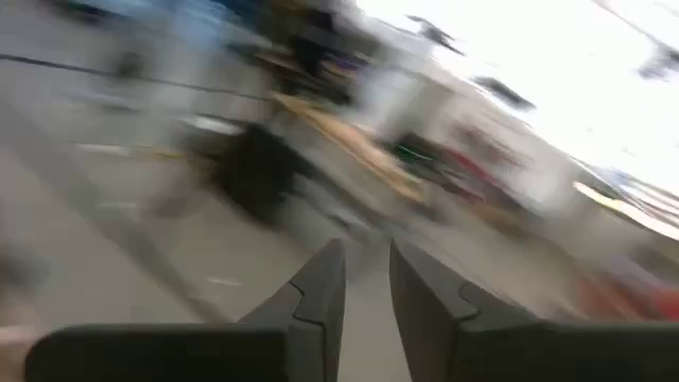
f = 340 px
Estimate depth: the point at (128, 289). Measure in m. 1.52 m
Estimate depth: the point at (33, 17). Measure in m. 2.96 m
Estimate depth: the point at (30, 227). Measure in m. 1.47 m
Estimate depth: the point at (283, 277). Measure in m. 2.24 m
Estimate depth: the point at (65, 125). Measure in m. 2.13 m
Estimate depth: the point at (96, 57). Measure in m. 3.07 m
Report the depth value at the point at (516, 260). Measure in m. 3.30 m
